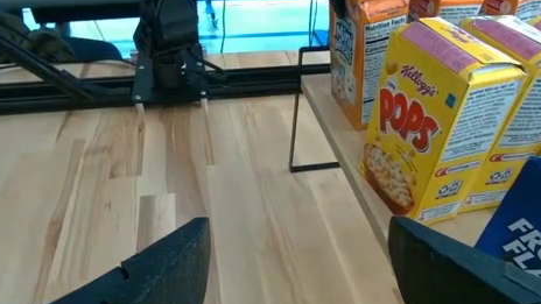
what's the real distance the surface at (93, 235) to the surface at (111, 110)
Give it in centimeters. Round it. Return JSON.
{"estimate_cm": 27}

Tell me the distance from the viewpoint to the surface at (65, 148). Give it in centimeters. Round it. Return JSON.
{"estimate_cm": 55}

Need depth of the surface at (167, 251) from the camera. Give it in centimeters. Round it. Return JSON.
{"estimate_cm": 8}

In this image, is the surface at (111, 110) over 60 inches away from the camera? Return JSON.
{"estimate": false}

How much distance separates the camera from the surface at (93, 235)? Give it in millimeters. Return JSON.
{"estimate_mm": 434}

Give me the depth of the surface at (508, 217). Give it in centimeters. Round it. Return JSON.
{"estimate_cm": 16}

